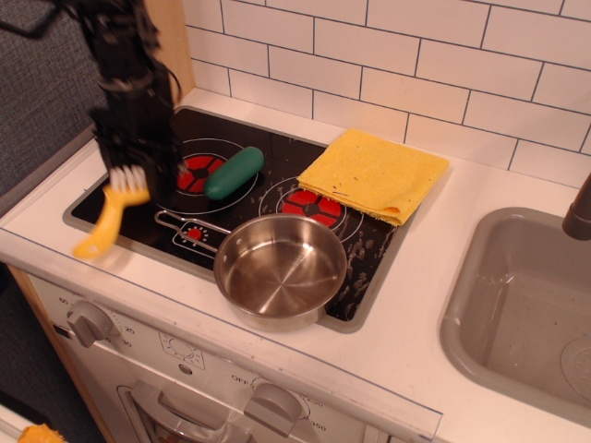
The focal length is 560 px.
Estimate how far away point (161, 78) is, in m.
0.448
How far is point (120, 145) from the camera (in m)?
0.478
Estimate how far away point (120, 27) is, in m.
0.417
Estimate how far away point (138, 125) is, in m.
0.447
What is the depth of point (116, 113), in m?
0.444
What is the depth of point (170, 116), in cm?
47.3
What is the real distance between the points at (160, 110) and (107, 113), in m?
0.050
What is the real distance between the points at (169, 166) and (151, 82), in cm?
6.7
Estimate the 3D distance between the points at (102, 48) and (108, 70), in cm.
1.7
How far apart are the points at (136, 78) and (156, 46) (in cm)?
3.5
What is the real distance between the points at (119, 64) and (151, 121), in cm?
5.6
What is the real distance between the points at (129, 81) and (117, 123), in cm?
4.3
